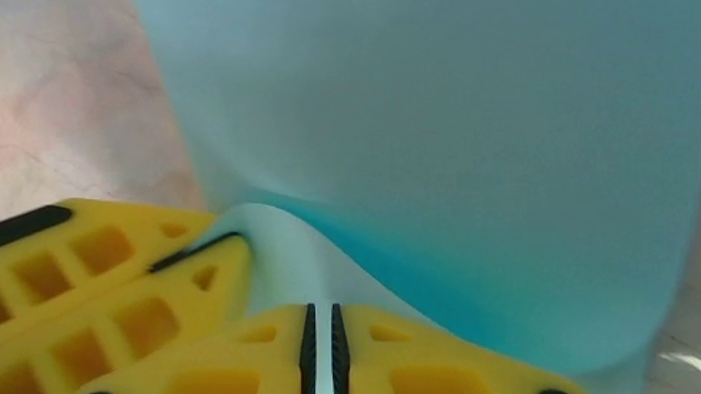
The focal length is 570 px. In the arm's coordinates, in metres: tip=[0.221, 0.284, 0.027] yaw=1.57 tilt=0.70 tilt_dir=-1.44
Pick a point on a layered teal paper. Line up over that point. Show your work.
Layered teal paper: pixel (440, 2)
Spot straight below the gripper: (381, 272)
Offset right in the picture ≈ 0.007 m
Offset up in the picture ≈ 0.053 m
Picture right, in the arm's axes = (cos(yaw), sin(yaw)) = (cos(1.57), sin(1.57)) = (0.001, 1.000)
Picture up, in the arm's axes = (-sin(yaw), cos(yaw)) = (-1.000, 0.001)
Move = offset right × picture right + offset up × picture up = 0.007 × (0.001, 1.000) + 0.053 × (-1.000, 0.001) = (-0.053, 0.007) m
Goal = tip + move = (0.221, 0.284) + (-0.053, 0.007) = (0.168, 0.291) m
Distance to move = √((-0.053)² + 0.007²) = 0.053 m
Lined up before moving (within 0.02 m)? 0.053 ≥ 0.02, so no
